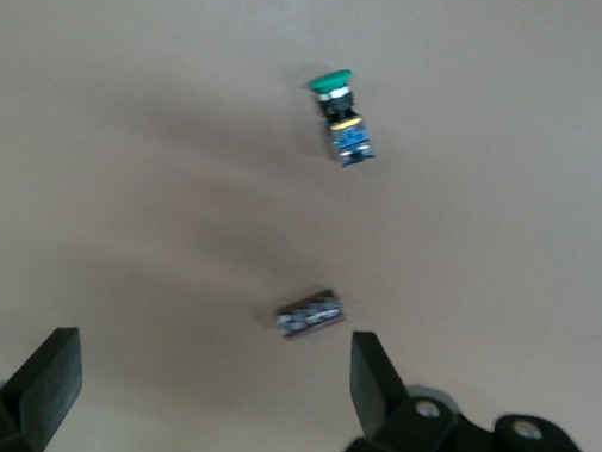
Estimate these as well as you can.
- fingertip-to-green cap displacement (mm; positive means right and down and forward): 85, -112, 236
